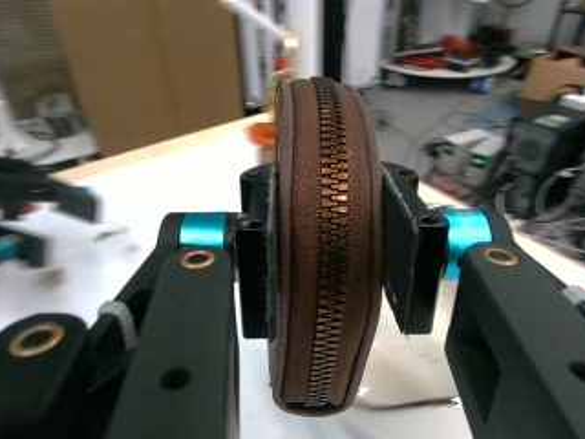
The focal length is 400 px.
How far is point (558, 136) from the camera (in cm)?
126.3
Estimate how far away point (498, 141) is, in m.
1.625
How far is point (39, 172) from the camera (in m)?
0.326
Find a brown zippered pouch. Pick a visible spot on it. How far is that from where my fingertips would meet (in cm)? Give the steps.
Where the fingertips would meet: at (325, 242), depth ≈ 11.2 cm
Brown zippered pouch: at (328, 165), depth ≈ 9.5 cm
Forward = object depth − fingertip depth = 9.5 − 11.2 = -1.7 cm
Right of the fingertips ≈ -0.1 cm
Down from the fingertips ≈ -1.9 cm
Straight-line distance = √(forward² + right² + down²) = √((-1.7)² + (-0.1)² + (-1.9)²) = 2.6 cm
